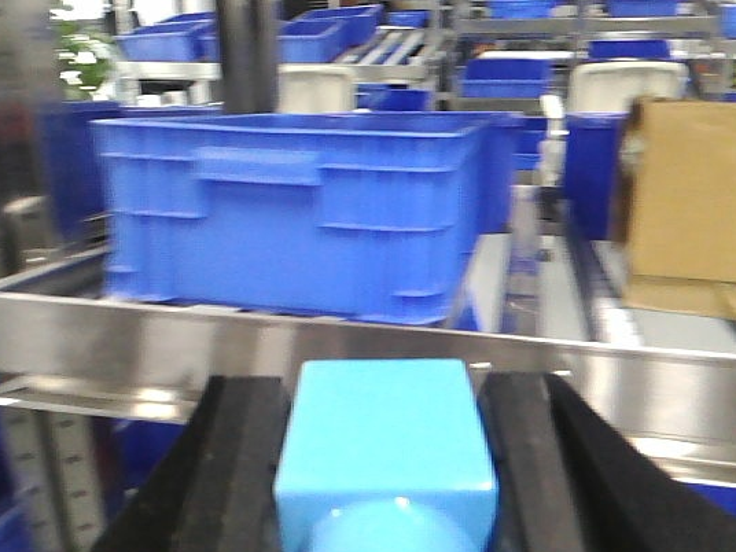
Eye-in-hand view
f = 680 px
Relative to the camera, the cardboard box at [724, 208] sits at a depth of 514 millimetres.
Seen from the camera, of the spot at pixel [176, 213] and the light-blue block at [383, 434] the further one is the spot at pixel [176, 213].
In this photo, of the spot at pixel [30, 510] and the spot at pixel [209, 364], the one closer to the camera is the spot at pixel [209, 364].
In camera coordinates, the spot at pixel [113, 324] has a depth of 560 millimetres.
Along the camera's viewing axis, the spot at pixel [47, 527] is 788 millimetres out.
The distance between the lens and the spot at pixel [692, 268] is 508 millimetres.
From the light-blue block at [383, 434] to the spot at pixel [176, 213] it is 466 millimetres.
